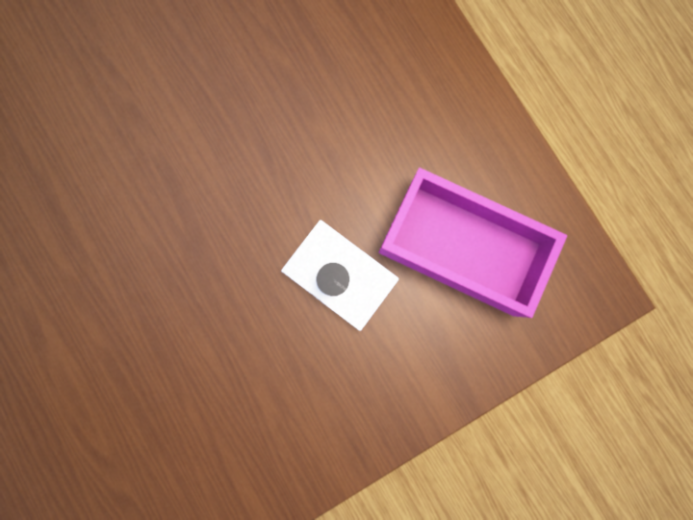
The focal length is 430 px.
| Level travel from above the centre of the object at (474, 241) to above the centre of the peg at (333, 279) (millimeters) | 125 mm |
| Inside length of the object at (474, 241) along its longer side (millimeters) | 125 mm |
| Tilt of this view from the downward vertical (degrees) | 6° |
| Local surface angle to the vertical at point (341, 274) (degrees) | 90° |
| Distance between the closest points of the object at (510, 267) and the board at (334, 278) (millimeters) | 9 mm |
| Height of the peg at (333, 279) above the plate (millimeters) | 26 mm |
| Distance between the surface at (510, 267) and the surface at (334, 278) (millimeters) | 166 mm |
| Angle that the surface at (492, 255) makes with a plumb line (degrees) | 90° |
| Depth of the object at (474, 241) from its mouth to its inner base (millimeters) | 33 mm |
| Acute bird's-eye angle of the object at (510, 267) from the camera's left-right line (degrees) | 25° |
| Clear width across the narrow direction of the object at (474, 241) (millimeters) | 64 mm |
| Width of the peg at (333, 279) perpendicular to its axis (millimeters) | 30 mm |
